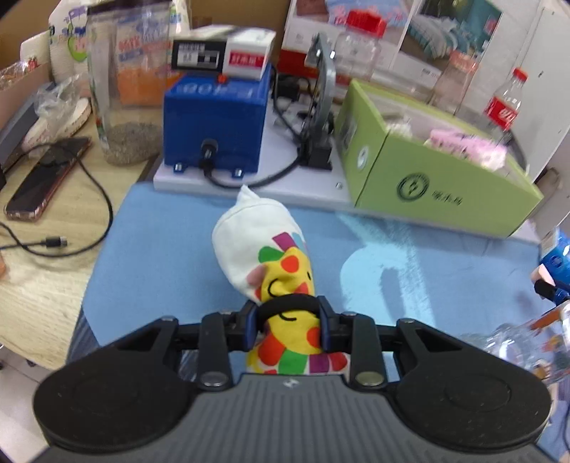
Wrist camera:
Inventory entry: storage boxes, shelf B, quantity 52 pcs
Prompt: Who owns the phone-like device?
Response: The photo can't show who owns it.

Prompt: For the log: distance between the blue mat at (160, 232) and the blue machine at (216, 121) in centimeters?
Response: Somewhere around 11.0 cm.

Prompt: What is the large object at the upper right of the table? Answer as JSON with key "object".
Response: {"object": "green box"}

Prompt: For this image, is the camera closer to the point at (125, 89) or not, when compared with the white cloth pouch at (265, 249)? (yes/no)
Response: no

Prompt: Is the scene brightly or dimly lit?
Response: Brightly lit

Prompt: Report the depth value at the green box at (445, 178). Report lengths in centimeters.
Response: Approximately 23.2 cm.

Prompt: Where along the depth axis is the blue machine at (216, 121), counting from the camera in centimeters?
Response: Depth: 21.6 cm.

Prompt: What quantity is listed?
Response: 52 pcs

